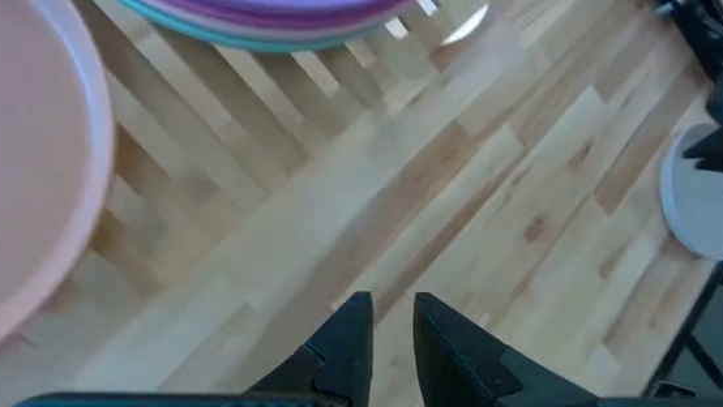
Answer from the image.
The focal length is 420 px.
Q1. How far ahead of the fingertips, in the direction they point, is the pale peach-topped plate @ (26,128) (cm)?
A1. 6.9 cm.

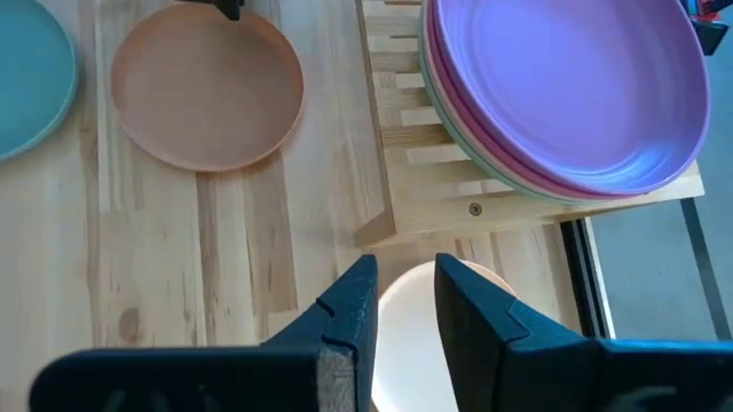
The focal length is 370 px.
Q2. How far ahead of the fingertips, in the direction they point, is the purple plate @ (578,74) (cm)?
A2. 15.8 cm.

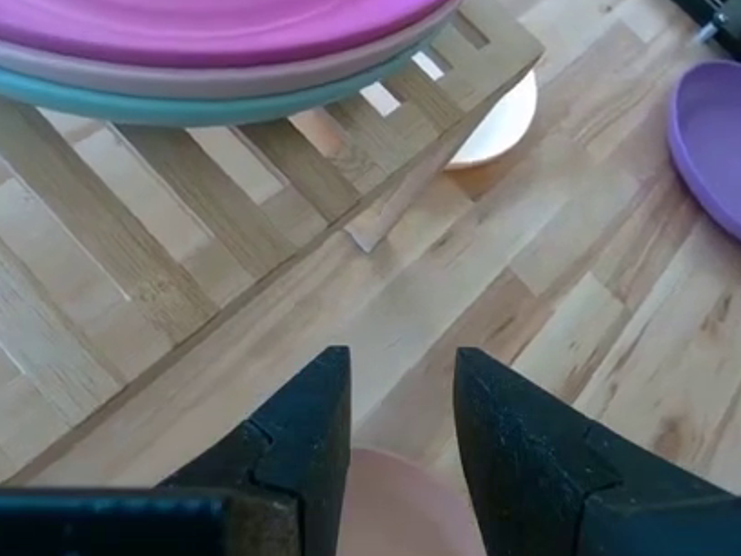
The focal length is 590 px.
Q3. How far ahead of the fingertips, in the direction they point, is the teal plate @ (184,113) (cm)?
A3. 4.6 cm.

